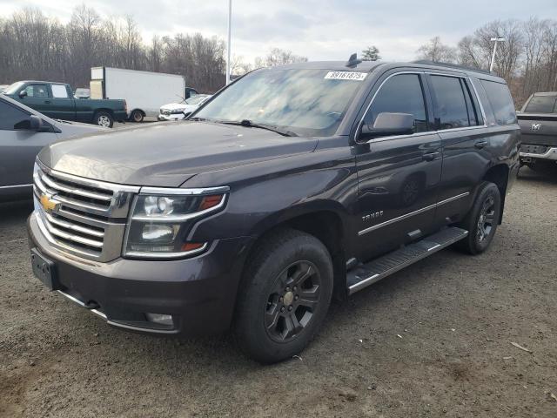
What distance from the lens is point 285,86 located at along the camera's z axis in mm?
3793

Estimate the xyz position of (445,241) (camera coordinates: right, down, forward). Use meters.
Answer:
(1.64, 0.32, 4.42)

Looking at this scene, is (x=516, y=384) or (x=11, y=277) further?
(x=11, y=277)

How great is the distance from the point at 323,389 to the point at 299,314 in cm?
53

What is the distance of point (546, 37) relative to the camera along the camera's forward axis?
54.9 meters

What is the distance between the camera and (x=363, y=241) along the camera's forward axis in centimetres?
336

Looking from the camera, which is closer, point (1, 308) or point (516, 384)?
point (516, 384)

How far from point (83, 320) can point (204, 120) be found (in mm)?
1854

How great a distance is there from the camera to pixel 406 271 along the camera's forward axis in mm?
4672

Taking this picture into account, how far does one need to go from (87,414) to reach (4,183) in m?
3.91

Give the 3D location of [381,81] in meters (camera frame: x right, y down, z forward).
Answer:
(0.81, -1.01, 3.54)

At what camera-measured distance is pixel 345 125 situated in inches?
126

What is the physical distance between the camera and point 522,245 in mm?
5762

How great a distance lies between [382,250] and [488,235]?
230cm

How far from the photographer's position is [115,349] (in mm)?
2973

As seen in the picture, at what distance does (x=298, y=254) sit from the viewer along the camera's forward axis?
2766 millimetres

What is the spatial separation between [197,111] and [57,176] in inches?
69.6

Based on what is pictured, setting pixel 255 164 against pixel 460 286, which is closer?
pixel 255 164

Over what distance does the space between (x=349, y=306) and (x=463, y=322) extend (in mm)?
913

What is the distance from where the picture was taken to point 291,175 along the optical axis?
2709 mm

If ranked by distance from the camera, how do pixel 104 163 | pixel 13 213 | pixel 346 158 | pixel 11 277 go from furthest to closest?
pixel 13 213
pixel 11 277
pixel 346 158
pixel 104 163

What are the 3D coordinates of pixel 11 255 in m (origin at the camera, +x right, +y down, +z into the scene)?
(-2.67, 0.47, 4.50)

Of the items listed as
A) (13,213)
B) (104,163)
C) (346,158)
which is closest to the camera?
(104,163)
